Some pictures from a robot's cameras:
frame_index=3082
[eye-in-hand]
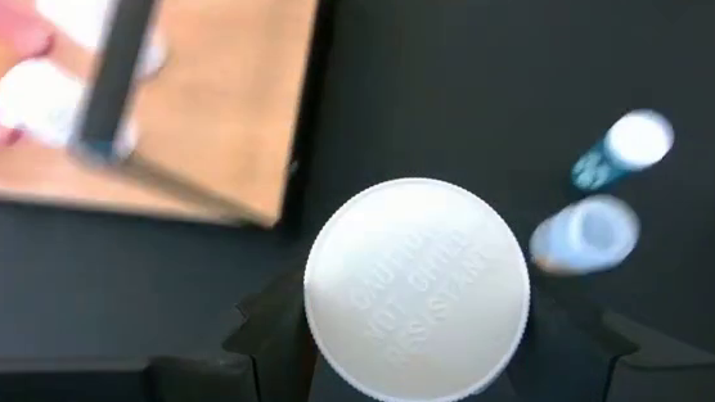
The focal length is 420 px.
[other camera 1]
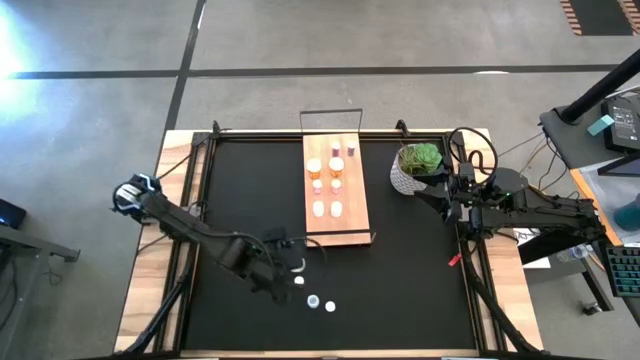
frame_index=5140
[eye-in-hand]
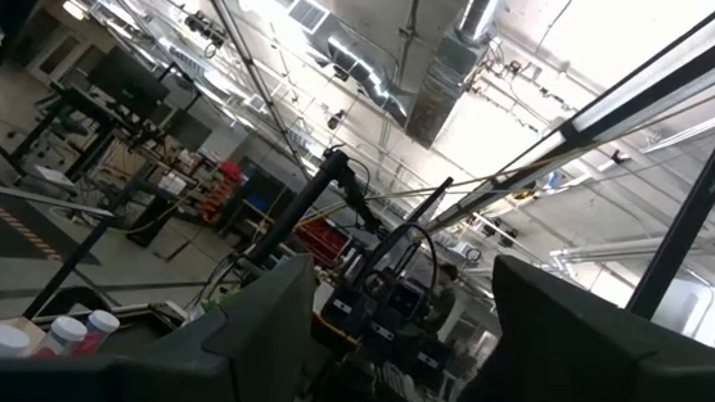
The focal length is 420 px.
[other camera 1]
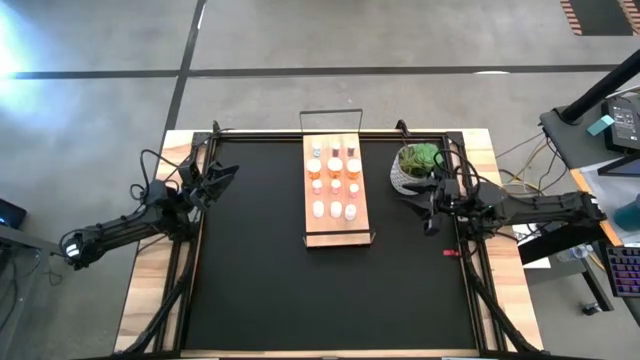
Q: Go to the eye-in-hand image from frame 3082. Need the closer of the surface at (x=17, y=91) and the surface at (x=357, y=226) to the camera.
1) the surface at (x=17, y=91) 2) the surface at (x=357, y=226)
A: 2
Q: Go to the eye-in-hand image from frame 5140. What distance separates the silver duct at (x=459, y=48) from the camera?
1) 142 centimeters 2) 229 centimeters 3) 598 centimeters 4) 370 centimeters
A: 2
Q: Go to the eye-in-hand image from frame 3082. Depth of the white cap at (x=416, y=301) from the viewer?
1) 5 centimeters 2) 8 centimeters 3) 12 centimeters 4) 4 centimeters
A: 2
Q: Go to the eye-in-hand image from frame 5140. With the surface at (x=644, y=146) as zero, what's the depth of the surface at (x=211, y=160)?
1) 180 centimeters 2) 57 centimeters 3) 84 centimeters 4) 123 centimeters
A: 1
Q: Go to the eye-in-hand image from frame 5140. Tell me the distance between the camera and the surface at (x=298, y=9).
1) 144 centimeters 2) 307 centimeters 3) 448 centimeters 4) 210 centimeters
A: 2
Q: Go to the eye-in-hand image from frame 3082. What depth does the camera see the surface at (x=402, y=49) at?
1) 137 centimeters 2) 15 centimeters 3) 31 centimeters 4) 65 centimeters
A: 3
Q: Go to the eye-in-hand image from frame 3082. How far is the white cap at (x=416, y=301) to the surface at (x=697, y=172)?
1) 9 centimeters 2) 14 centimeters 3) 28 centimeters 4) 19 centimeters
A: 3
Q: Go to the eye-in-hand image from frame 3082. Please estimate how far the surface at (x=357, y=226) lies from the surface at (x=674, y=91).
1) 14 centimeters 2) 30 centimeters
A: 2
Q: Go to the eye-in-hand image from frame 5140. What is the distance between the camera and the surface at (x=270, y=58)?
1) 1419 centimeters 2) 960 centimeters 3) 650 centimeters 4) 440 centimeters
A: 4
